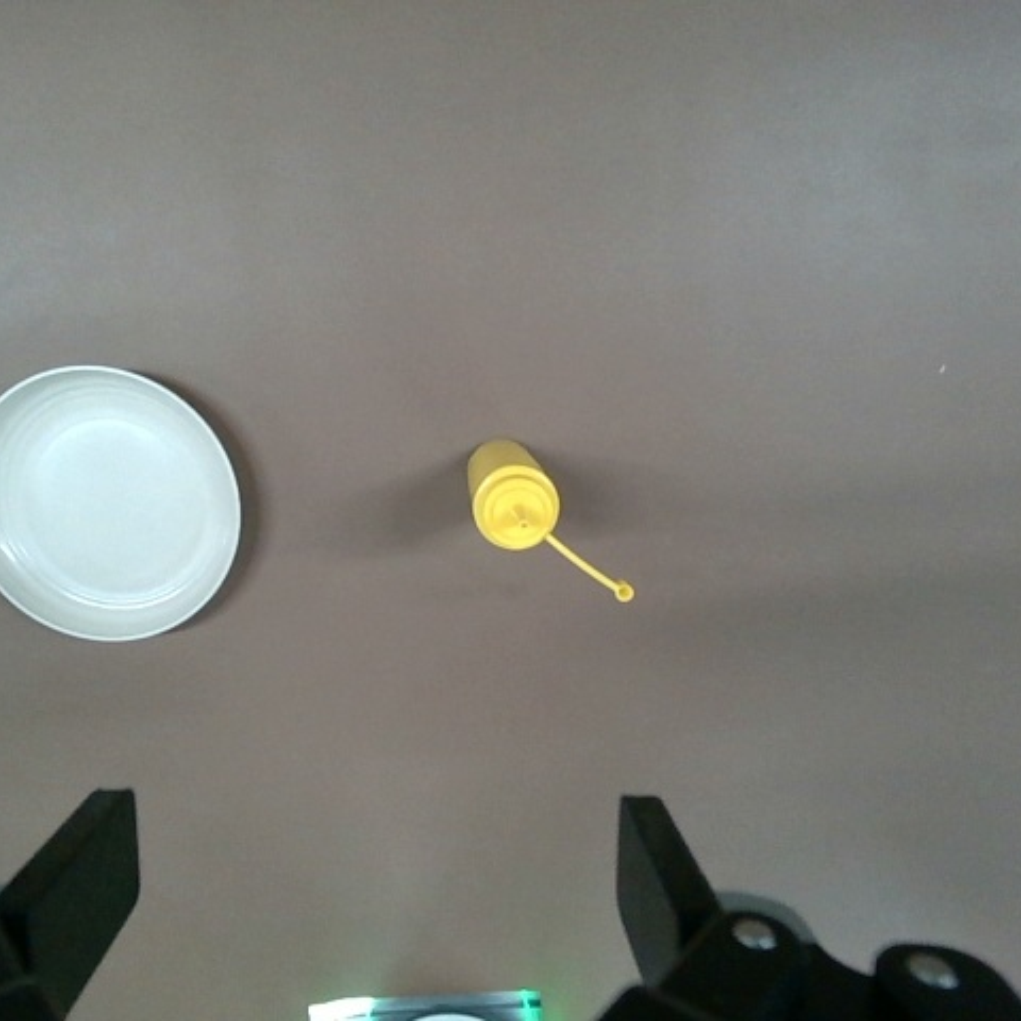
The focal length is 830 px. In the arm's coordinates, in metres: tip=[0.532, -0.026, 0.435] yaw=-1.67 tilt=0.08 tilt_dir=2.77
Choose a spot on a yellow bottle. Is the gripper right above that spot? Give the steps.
Yellow bottle: at (515, 505)
Going straight down, the gripper lands at: (430, 482)
Gap right in the picture: about 0.050 m
Gap up in the picture: about 0.009 m, after correcting for the viewing angle (in raw pixels, the point is below the landing spot)
Picture right, in the arm's axes = (cos(yaw), sin(yaw)) = (cos(-1.67), sin(-1.67)) = (-0.099, -0.995)
Picture up, in the arm's axes = (-sin(yaw), cos(yaw)) = (0.995, -0.099)
Move = gap right * picture right + gap up * picture up = 0.050 * (-0.099, -0.995) + 0.009 * (0.995, -0.099) = (0.004, -0.051) m
Goal = tip + move = (0.532, -0.026) + (0.004, -0.051) = (0.536, -0.077) m
Length of the move = sqrt(0.004^2 + (-0.051)^2) = 0.051 m
Lined up (within 0.02 m)? 0.051 >= 0.02, so no
